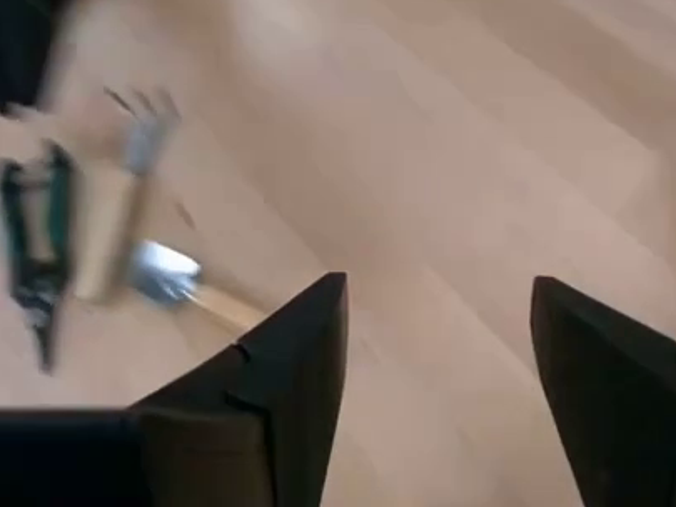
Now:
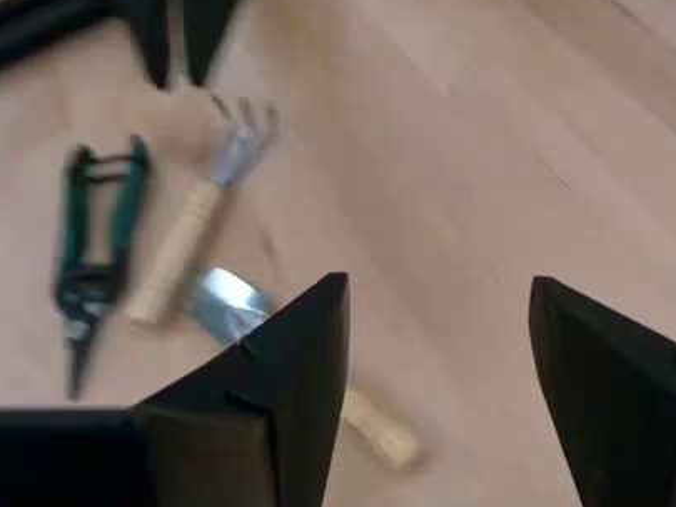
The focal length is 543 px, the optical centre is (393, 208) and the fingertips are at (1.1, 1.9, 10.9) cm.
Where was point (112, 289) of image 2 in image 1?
[61, 279]
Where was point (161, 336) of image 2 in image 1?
[109, 306]
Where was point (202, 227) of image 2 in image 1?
[126, 210]
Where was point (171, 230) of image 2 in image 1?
[99, 218]
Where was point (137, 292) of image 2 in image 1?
[81, 275]
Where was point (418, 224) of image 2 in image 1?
[311, 176]
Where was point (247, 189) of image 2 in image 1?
[159, 169]
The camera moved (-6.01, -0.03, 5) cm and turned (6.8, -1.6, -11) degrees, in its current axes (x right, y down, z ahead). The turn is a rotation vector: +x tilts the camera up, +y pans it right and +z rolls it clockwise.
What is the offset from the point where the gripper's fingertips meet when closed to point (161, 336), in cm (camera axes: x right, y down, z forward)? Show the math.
In image 1: (109, 306)
Lens distortion: small
Without the rotation = (109, 306) rotated by (-6.8, 1.6, 11) degrees = (102, 316)
Parallax in x = 102 - 161 = -59 px
Pixels from centre = 102 - 393 = -291 px
Depth = (focal length * move right - pixels from centre * move ahead) / parallax = (543 * (-6.01) - (-291) * 5) / (-59) = (-3263.43 - (-1455)) / (-59) = -1808.43 / (-59) = 30.7 cm
Right of the camera: about -13.3 cm
Down from the camera: about 7.2 cm
From the fingertips = (right, down, depth) - fingertips = (-13.3, 7.2, 30.7) - (1.1, 1.9, 10.9) = (-14.4, 5.3, 19.8) cm
Is that point where the fingertips would close? no
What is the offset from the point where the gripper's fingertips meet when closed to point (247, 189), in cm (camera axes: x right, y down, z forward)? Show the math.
In image 1: (159, 169)
Lens distortion: small
Without the rotation = (159, 169) rotated by (-6.8, 1.6, 11) degrees = (183, 191)
Parallax in x = 183 - 247 = -64 px
Pixels from centre = 183 - 393 = -210 px
Depth = (focal length * move right - pixels from centre * move ahead) / parallax = (543 * (-6.01) - (-210) * 5) / (-64) = (-3263.43 - (-1050)) / (-64) = -2213.43 / (-64) = 34.6 cm
Right of the camera = (x - centre x) * depth / focal length = (247 - 393) * 34.6 / 543 = -9.3 cm
Down from the camera = (y - centre y) * depth / focal length = (189 - 208) * 34.6 / 543 = -1.2 cm
From the fingertips = (right, down, depth) - fingertips = (-9.3, -1.2, 34.6) - (1.1, 1.9, 10.9) = (-10.4, -3.1, 23.7) cm
Is that point where the fingertips would close? no
